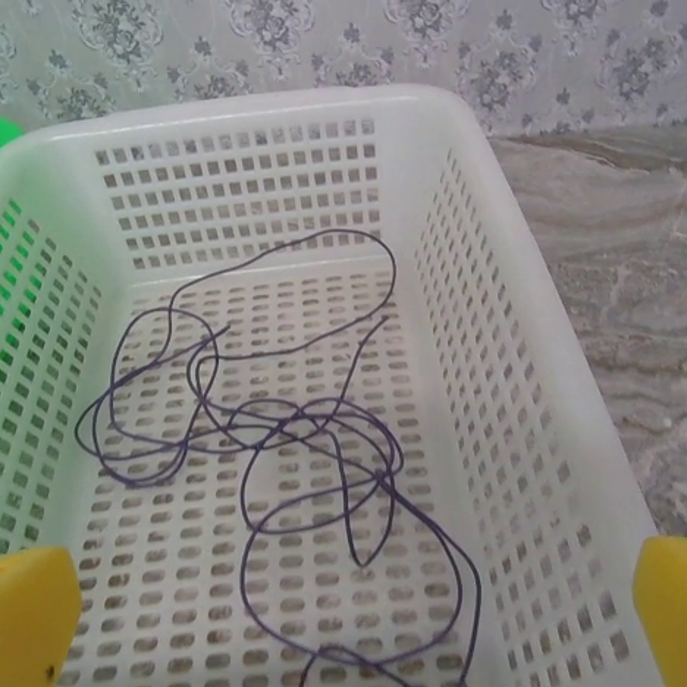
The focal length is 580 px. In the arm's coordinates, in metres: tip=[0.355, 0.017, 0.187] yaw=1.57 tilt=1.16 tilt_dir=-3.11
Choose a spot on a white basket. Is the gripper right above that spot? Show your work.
White basket: at (81, 226)
Where the gripper would land: below the image
Error right in the image ≈ -0.169 m
Error up in the image ≈ 0.251 m
Image right, in the arm's axes = (cos(yaw), sin(yaw)) = (cos(1.57), sin(1.57)) = (0.001, 1.000)
Image up, in the arm's axes = (-sin(yaw), cos(yaw)) = (-1.000, 0.001)
Move = error right * image right + error up * image up = -0.169 * (0.001, 1.000) + 0.251 * (-1.000, 0.001) = (-0.251, -0.169) m
Goal = tip + move = (0.355, 0.017) + (-0.251, -0.169) = (0.104, -0.152) m
Length of the move = sqrt((-0.251)^2 + (-0.169)^2) = 0.303 m
Lined up (within 0.02 m)? 0.303 >= 0.02, so no
